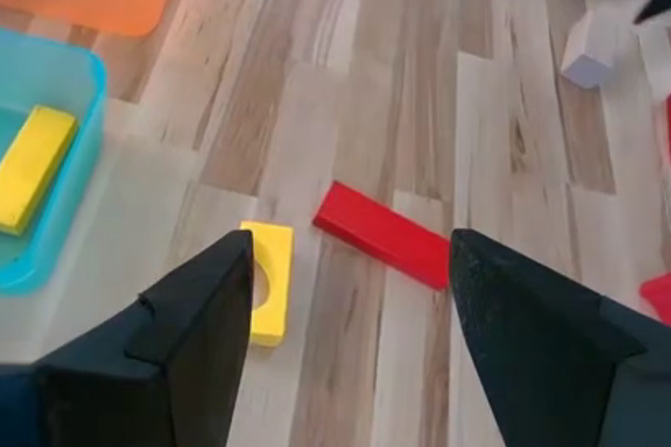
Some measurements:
### Hey, can you tell whether the gripper is left or right of the yellow bar @ column 5, row 206 in this picture?
Right.

### Is it true that advancing the gripper 0.5 metres would make its fingertips overshoot the red bar @ column 352, row 217?
Yes.

### To put the yellow bar @ column 5, row 206 where the red bar @ column 352, row 217 is, should it go right or left in the photo?
Right.

